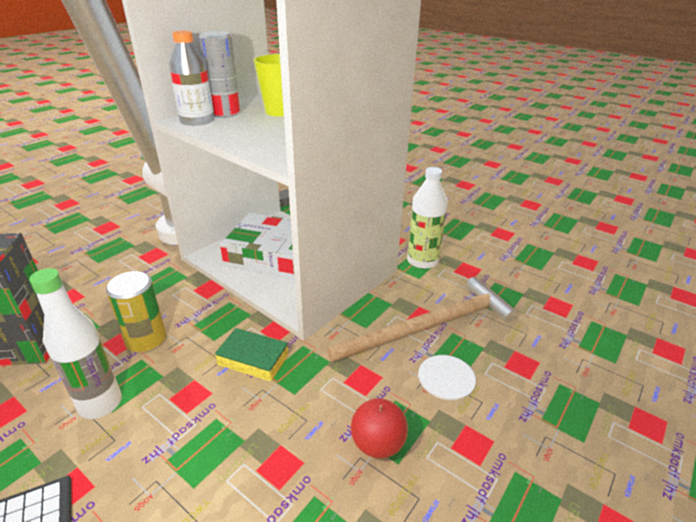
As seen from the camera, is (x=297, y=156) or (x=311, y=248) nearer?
(x=297, y=156)

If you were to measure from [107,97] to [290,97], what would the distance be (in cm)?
171.8

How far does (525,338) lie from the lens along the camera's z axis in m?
0.815

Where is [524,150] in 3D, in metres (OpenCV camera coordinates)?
(0.571, -0.359, 1.531)

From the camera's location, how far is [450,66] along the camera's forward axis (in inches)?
97.71

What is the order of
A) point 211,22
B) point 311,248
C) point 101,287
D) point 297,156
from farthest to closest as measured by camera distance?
point 101,287
point 211,22
point 311,248
point 297,156

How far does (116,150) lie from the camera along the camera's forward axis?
1.481 metres

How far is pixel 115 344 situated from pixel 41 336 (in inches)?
4.19

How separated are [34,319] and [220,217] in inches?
15.82

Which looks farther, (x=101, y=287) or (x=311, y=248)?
(x=101, y=287)

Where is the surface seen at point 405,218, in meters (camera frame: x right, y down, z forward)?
(0.141, -0.103, 1.152)

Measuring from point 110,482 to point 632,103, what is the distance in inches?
88.30

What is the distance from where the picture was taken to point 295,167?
24.63 inches

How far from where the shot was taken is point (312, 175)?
25.92 inches

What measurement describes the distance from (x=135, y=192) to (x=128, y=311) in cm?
62.8

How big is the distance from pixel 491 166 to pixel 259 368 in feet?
3.291

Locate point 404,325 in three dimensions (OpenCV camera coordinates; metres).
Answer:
(0.095, 0.110, 0.802)

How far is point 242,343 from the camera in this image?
0.758 metres

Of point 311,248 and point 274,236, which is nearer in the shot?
point 311,248

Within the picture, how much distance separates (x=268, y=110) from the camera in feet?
2.794

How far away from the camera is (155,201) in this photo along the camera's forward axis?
3.968 feet

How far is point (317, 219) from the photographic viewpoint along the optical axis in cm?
70.6

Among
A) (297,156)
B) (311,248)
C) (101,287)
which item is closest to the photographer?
(297,156)
